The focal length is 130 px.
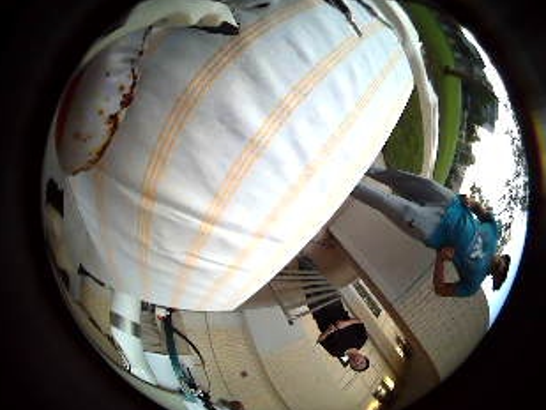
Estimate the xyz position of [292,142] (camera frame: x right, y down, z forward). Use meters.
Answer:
(0.017, -0.057, 0.112)

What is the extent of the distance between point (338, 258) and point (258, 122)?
294.0 centimetres

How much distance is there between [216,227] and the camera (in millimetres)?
136

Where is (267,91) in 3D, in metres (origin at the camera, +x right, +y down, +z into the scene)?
(-0.006, -0.086, 0.079)

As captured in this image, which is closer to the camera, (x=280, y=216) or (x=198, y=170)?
(x=198, y=170)

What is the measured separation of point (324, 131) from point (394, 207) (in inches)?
32.85

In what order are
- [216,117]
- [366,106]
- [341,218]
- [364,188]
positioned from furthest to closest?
[341,218], [364,188], [366,106], [216,117]

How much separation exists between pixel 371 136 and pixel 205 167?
0.673 ft

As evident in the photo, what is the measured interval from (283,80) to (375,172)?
1201 mm

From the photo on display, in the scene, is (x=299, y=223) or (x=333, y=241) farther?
(x=333, y=241)

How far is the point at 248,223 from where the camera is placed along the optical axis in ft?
0.488

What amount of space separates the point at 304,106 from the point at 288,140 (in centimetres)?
3.4

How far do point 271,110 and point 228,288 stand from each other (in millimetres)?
283

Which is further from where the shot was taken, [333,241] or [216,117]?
[333,241]

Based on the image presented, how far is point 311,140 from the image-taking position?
117 millimetres

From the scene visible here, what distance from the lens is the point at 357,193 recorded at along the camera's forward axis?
0.837 m

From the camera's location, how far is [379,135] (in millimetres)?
142

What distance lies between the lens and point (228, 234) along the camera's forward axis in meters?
0.148

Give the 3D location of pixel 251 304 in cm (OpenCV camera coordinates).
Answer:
(-47.7, 213.0, 247.3)

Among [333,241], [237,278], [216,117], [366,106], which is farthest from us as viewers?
[333,241]

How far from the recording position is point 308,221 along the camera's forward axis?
0.614ft

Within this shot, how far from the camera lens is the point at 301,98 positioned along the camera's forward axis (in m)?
0.089

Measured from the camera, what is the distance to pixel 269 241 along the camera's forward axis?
180 millimetres
